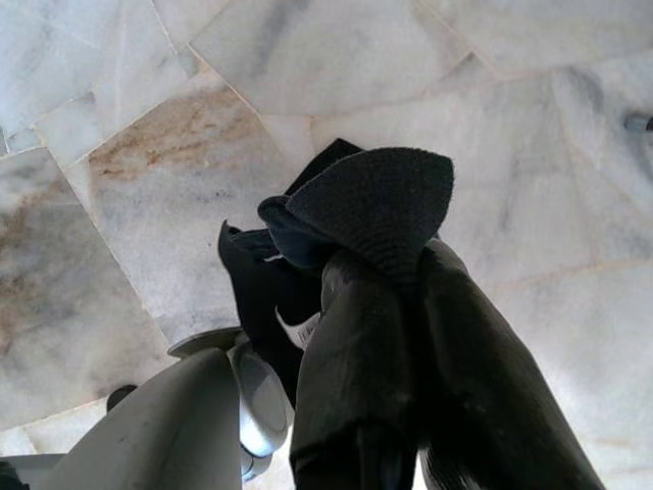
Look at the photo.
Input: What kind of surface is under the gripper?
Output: It's a light marble-look stone floor with grey and brown veining.
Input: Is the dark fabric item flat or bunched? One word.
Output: Bunched
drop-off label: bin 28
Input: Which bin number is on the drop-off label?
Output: Bin 28
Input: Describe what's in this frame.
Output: A robot gripper with black fingers holds a bunched-up dark cloth item above a pale stone floor, with a grey and silver piece of hardware at the lower left.
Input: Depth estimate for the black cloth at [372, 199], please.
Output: ~0.08 meters
